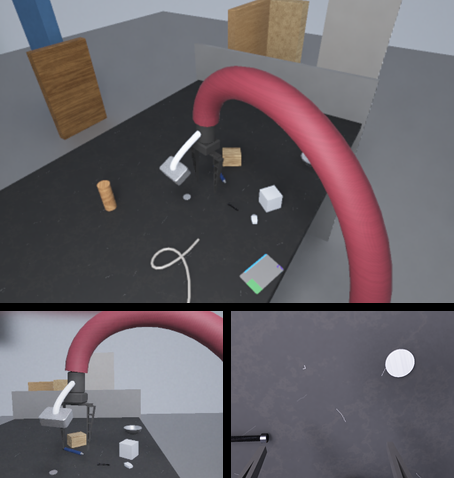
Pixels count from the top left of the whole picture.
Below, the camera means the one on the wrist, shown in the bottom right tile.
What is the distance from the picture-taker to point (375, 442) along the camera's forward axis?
0.193 metres

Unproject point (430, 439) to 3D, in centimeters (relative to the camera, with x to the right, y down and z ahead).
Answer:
(7.8, 4.0, 19.4)

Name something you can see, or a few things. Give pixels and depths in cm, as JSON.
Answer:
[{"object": "bolt", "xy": [247, 438], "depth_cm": 17.8}, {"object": "coin", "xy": [399, 363], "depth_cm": 15.8}]

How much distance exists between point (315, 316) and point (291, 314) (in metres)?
0.016

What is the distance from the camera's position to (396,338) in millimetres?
152

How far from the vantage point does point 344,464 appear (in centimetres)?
20.3

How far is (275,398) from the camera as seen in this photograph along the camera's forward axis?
16.9 centimetres

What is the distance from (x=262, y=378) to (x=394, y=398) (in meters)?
0.102

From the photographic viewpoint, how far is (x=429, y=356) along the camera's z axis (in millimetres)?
159

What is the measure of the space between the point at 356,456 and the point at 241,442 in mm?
100

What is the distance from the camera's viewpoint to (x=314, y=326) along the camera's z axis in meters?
0.145

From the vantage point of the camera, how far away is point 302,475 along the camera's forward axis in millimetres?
207

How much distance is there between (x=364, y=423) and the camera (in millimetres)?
183

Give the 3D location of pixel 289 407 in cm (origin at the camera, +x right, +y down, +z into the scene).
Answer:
(-4.1, 1.0, 17.3)

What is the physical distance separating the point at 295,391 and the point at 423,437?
11.7cm
